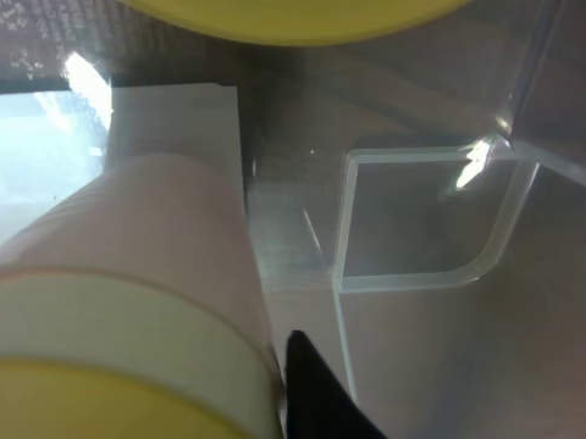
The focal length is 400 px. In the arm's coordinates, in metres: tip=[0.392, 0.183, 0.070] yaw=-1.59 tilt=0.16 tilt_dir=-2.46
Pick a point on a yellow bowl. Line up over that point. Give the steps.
Yellow bowl: at (311, 20)
Going straight down, the gripper lands at: (238, 201)
Gap right in the image ≈ 0.010 m
Gap up in the image ≈ 0.073 m
Image right, in the arm's axes = (cos(yaw), sin(yaw)) = (cos(-1.59), sin(-1.59)) = (-0.019, -1.000)
Image up, in the arm's axes = (-sin(yaw), cos(yaw)) = (1.000, -0.019)
Move = gap right * image right + gap up * image up = 0.010 * (-0.019, -1.000) + 0.073 * (1.000, -0.019) = (0.073, -0.011) m
Target = tip + move = (0.392, 0.183) + (0.073, -0.011) = (0.465, 0.172) m
Length of the move = sqrt(0.073^2 + (-0.011)^2) = 0.074 m
Lined up to begin with (within 0.02 m)? 0.074 >= 0.02, so no
